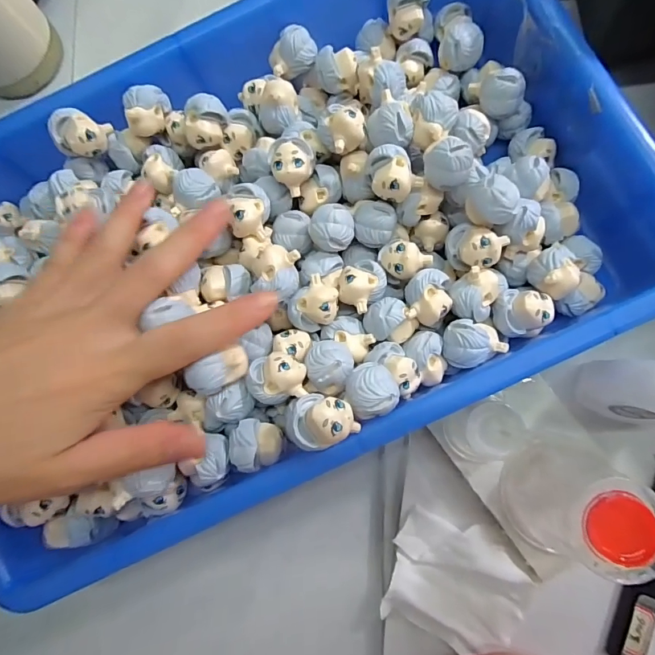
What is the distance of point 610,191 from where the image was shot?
0.22m

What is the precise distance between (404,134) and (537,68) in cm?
9.2

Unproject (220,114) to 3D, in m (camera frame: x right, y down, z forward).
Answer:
(-0.058, -0.118, 0.232)

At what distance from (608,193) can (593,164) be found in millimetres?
17

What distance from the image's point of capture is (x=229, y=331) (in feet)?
0.58

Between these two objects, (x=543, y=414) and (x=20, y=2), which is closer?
(x=543, y=414)

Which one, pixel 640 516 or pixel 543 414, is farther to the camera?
pixel 543 414

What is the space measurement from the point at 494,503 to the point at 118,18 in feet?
1.38

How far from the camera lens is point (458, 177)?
0.658ft

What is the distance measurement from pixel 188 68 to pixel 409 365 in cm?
21.2

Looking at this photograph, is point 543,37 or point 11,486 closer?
point 11,486

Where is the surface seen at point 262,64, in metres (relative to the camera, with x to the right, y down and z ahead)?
(-0.039, -0.163, 0.258)

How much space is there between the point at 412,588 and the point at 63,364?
203 mm

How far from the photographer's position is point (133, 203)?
8.13 inches

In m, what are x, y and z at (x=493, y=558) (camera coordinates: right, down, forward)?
(0.088, 0.121, 0.218)

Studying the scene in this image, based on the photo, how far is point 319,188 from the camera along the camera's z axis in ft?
0.75

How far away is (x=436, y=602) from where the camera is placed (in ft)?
0.74

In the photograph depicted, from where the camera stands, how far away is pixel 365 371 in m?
0.19

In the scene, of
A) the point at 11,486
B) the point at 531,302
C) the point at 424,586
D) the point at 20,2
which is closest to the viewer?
the point at 11,486

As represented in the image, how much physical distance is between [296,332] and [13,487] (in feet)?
0.42

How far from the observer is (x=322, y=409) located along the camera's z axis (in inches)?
6.93

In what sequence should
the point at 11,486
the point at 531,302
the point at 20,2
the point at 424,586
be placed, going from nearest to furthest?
the point at 11,486 → the point at 531,302 → the point at 424,586 → the point at 20,2

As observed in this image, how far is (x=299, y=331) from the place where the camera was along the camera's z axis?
0.704 feet
